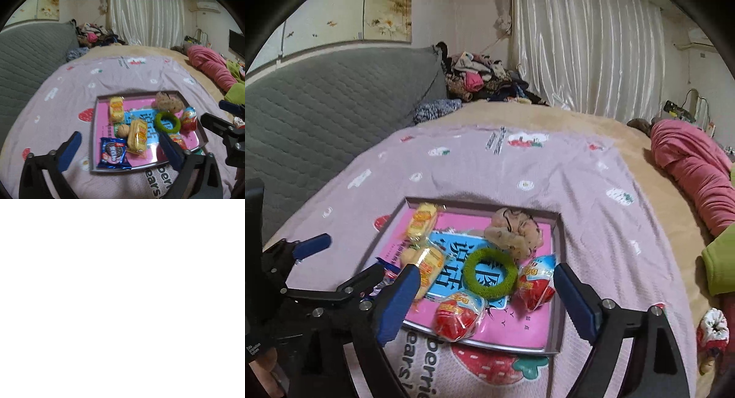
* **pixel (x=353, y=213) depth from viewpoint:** 368 millimetres
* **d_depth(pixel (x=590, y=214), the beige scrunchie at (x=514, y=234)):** 87 millimetres
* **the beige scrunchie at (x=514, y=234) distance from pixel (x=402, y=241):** 203 millimetres
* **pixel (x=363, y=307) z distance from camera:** 65 millimetres
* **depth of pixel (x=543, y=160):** 491 millimetres
